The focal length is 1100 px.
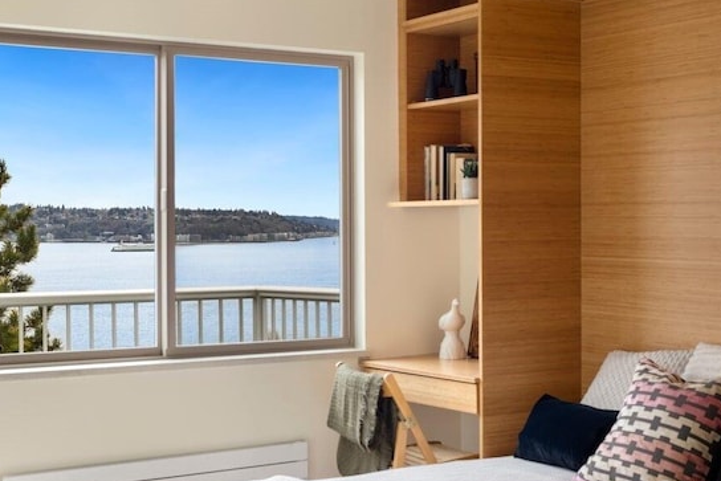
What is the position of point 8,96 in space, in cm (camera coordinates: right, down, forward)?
(-141, -58, 441)

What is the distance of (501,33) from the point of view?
440 centimetres

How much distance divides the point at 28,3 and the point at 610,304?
2608 millimetres

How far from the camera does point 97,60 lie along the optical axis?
4564mm

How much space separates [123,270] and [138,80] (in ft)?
2.66

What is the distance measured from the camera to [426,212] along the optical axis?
5160 mm

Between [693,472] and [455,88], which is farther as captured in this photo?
[455,88]

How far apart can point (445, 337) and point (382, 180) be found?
771 millimetres

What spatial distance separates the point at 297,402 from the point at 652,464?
1804 millimetres

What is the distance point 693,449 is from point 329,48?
242 cm

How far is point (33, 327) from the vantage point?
4497mm

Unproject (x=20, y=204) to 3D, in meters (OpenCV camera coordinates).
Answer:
(-1.37, -0.14, 4.43)

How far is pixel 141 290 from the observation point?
184 inches

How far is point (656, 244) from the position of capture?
4.29 metres

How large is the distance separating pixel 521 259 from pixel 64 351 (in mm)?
1901

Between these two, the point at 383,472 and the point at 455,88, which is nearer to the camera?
the point at 383,472

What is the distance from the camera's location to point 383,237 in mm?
5051

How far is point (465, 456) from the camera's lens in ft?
14.9

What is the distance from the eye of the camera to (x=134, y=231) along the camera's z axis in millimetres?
4655

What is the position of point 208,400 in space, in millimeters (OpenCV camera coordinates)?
(-633, 669, 4590)
